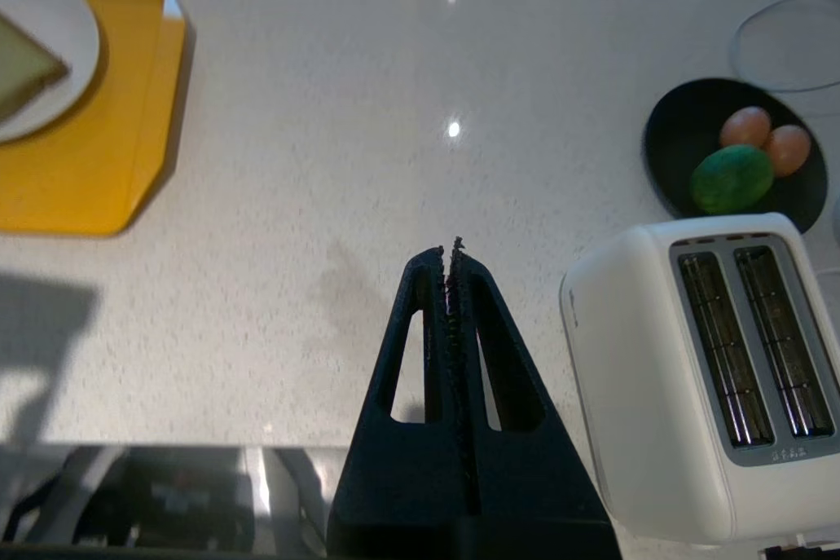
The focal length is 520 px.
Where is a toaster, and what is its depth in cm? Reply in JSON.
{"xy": [737, 459], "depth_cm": 32.9}
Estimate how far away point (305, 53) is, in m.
0.573
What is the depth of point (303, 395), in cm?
47.1
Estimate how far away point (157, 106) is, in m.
0.502
